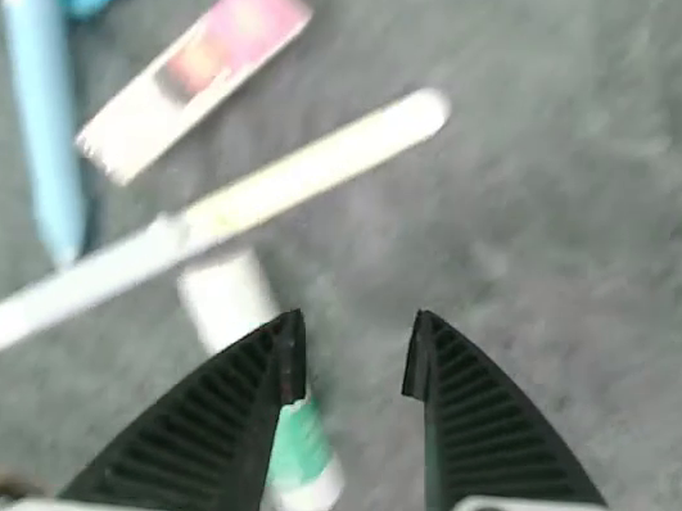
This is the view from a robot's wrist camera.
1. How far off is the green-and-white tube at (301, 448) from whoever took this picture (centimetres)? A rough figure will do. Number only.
17
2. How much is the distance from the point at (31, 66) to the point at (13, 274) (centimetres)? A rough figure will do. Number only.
6
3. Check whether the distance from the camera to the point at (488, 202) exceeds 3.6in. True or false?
true
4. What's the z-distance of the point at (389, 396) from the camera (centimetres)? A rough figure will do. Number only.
18
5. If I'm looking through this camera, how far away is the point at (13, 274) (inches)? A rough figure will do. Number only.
7
